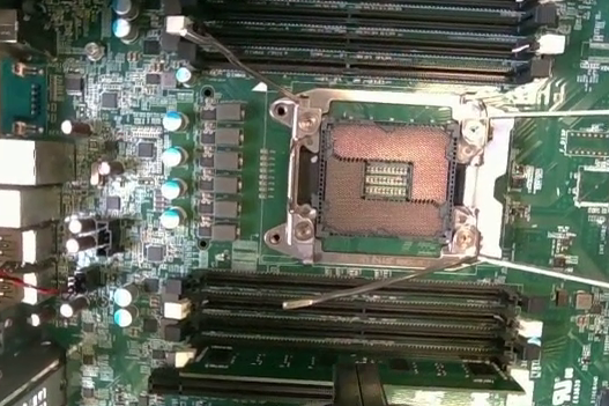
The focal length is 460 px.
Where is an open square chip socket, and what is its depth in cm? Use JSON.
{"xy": [385, 179], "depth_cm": 20.0}
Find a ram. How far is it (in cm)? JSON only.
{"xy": [445, 366], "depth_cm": 19.7}
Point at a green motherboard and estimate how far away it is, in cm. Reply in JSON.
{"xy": [595, 208], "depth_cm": 20.1}
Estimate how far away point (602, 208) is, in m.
0.201
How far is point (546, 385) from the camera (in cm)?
20.8
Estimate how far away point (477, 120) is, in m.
0.191
